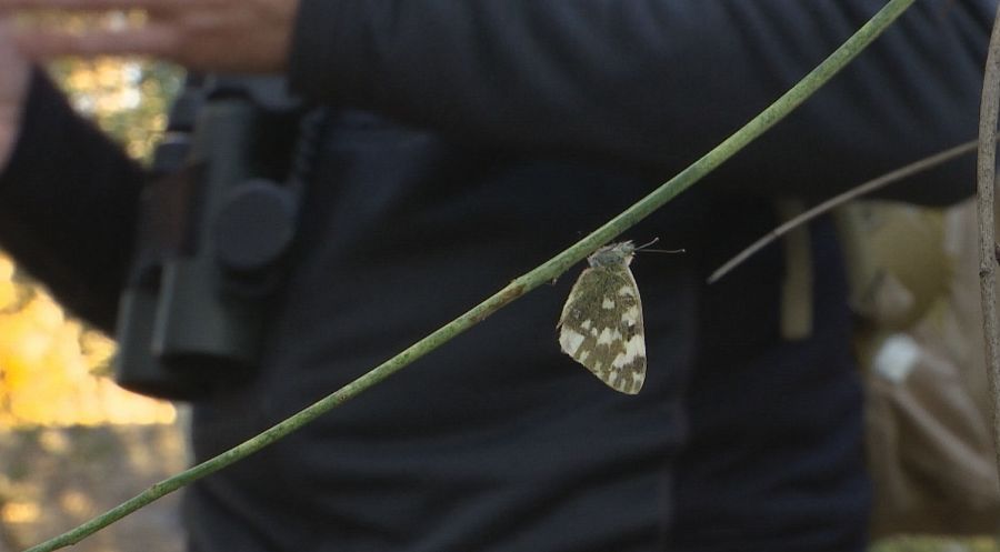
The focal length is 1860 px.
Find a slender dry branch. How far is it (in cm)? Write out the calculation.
Position in the image: (843, 200)
Edges: (708, 278), (977, 140)
Apparent size = √((977 − 708)² + (278 − 140)²) = 302 px
Physical size ≈ 6.3 cm
Depth = focal length × physical size / apparent size = 1860 × 6.3 / 302 = 38.8 cm
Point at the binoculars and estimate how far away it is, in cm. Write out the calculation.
Position in the image: (211, 240)
Edges: (167, 398), (253, 80)
Apparent size = √((253 − 167)² + (398 − 80)²) = 329 px
Physical size ≈ 12.3 cm
Depth = focal length × physical size / apparent size = 1860 × 12.3 / 329 = 69.5 cm
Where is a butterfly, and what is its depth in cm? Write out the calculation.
Position in the image: (607, 320)
Edges: (602, 247), (611, 388)
Apparent size = √((611 − 602)² + (388 − 247)²) = 141 px
Physical size ≈ 2.8 cm
Depth = focal length × physical size / apparent size = 1860 × 2.8 / 141 = 36.9 cm
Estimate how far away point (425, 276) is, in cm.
62.1
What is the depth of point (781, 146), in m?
0.556
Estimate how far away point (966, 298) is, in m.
0.756
